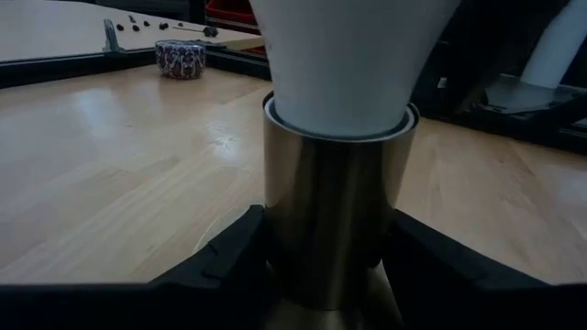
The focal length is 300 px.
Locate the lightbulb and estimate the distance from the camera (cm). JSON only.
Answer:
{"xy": [353, 59], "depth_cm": 6.3}

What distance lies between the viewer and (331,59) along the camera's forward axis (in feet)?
0.21

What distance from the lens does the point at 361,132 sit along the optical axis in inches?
2.90

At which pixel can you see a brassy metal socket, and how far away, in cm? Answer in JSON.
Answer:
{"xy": [336, 215], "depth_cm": 8.2}

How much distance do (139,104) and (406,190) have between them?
0.831ft

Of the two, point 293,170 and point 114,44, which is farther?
point 114,44

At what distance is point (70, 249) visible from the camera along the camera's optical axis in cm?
13.0

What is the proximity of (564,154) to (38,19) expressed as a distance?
2.838 ft

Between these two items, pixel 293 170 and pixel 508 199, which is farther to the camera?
pixel 508 199

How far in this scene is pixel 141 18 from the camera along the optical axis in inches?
31.46

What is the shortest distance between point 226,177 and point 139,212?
57 millimetres

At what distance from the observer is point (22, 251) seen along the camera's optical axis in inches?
4.96

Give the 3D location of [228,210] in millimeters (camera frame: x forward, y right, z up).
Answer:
(169, -38, -24)

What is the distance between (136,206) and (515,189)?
275 millimetres

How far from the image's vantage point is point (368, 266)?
0.327 feet

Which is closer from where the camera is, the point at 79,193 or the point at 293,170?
the point at 293,170

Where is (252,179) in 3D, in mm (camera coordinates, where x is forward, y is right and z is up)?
(201, -29, -8)

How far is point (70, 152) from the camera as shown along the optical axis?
19.7 centimetres

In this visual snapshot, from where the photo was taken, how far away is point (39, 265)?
122mm
